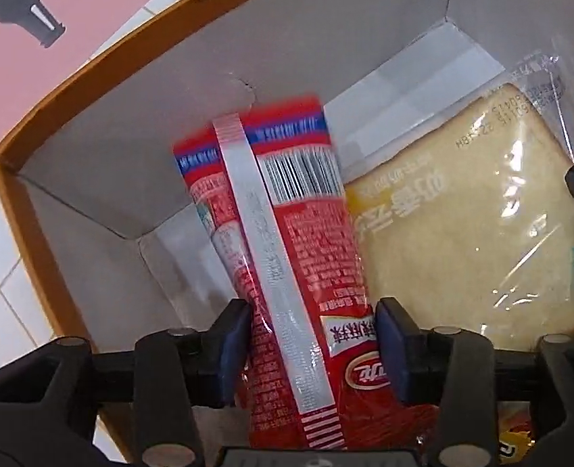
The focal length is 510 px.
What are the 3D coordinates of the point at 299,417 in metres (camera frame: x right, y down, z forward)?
(0.003, 0.053, 0.138)

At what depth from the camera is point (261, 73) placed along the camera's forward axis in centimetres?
19.3

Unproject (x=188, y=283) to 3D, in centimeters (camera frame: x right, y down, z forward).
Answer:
(-4.6, 2.4, 23.3)

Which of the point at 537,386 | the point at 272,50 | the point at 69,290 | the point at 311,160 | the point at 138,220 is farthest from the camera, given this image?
the point at 138,220

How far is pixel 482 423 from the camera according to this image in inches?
2.73

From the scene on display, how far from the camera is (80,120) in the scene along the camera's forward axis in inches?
5.97

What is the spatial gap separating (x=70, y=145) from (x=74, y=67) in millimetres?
160

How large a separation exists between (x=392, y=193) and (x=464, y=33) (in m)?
0.123

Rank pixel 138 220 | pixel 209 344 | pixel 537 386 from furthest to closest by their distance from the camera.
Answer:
pixel 138 220, pixel 209 344, pixel 537 386

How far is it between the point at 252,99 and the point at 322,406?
0.411 ft

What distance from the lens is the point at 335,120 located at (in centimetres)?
24.3

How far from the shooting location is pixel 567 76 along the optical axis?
0.181 metres

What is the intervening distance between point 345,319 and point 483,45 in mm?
176

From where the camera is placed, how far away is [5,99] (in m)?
0.290

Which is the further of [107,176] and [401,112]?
[401,112]

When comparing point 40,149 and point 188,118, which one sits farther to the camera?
point 188,118

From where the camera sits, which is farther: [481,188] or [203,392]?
[481,188]

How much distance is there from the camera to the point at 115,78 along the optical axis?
148mm

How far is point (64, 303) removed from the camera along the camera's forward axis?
0.424 feet

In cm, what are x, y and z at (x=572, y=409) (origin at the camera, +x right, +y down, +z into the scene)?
(4.4, 2.9, 6.6)

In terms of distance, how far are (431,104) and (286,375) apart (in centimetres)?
16.0

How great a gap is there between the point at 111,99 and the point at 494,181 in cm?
13.5

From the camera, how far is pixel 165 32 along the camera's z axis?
5.72 inches
